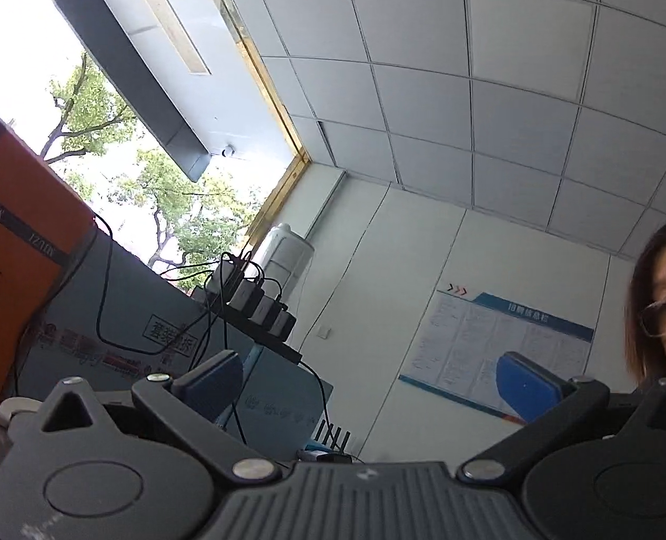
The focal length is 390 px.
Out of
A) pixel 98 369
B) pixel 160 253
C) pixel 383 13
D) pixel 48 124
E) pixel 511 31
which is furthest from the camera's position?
pixel 160 253

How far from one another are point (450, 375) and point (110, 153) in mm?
3426

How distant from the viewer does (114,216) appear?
3.33m

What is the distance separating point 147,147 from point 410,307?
2.86 metres

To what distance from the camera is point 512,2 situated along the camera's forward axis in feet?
4.17

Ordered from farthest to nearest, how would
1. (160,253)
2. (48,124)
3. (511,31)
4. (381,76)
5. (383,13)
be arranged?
(160,253) > (48,124) > (381,76) > (383,13) > (511,31)

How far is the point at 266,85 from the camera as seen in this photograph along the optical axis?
2695 mm

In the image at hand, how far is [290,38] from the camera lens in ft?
7.04

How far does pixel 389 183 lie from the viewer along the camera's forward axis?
3072 millimetres

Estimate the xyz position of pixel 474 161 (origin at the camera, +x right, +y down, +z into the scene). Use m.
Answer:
(0.903, -0.703, 2.346)

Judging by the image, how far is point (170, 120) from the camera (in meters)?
3.41

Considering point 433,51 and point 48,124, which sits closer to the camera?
point 433,51

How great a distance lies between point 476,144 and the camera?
220.7 cm

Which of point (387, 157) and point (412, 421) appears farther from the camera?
point (387, 157)

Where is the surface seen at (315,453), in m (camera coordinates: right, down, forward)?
(-0.062, 0.559, 1.109)

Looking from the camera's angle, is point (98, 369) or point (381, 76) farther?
point (381, 76)

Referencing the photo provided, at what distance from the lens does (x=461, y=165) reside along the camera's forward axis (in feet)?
8.02

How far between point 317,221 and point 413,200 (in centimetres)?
77.9

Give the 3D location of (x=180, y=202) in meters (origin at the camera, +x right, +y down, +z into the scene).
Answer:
(-1.563, -0.674, 3.759)

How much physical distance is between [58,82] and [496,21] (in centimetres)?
326.6

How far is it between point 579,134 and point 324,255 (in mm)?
1967

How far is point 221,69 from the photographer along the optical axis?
8.958 feet

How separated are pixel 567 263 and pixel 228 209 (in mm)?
2995
